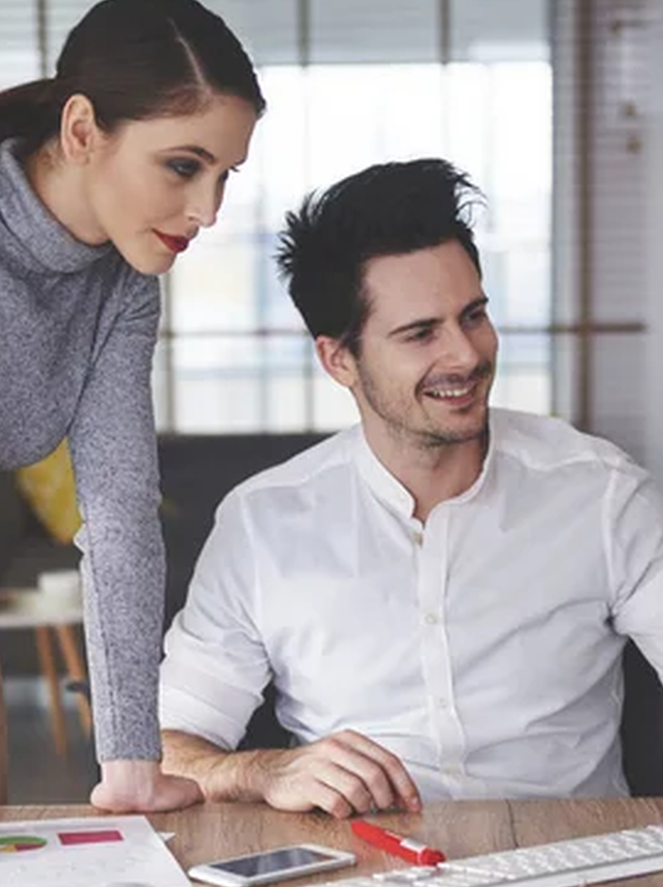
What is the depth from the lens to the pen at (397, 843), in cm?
218.9
